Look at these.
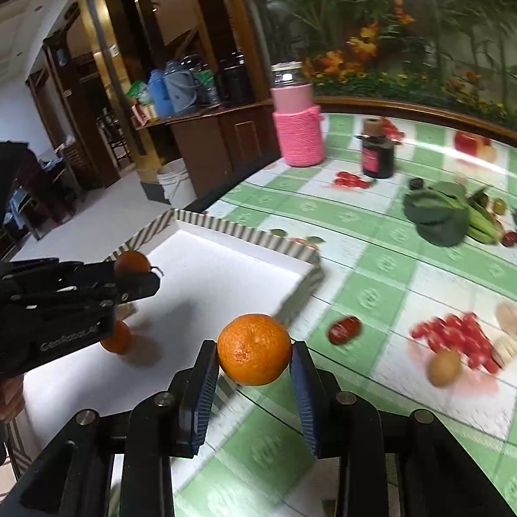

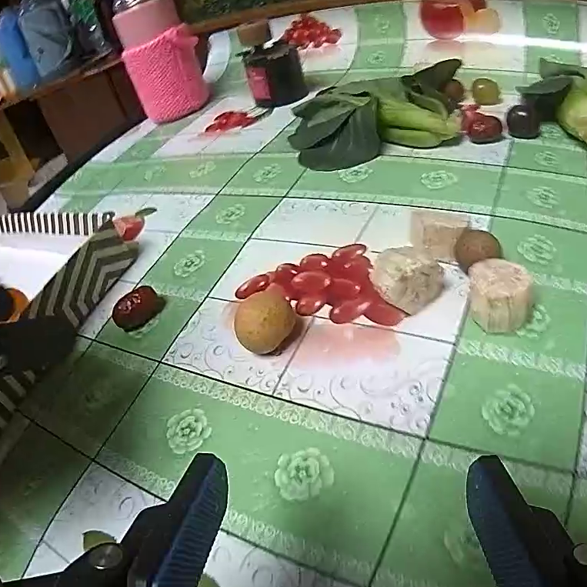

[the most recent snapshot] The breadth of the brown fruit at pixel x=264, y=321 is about 1.1 inches.
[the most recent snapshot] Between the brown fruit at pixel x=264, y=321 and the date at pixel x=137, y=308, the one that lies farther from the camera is the date.
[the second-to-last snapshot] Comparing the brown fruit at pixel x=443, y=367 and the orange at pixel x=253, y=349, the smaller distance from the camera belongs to the orange.
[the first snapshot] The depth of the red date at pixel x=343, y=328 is 7.6 inches.
